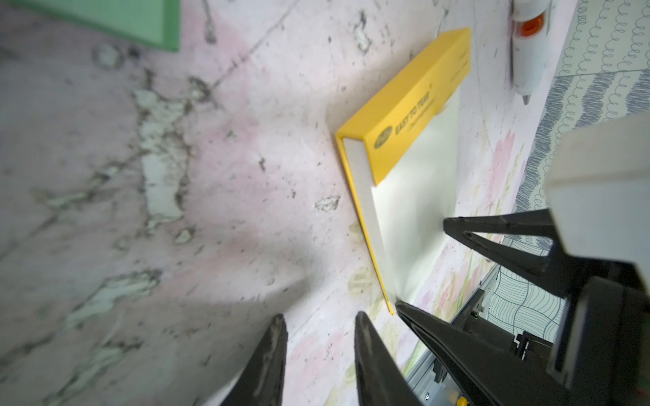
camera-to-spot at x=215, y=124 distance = 6.1 cm
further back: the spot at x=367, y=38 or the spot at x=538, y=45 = the spot at x=538, y=45
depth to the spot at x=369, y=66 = 9.4 cm
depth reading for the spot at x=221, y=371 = 8.2 cm
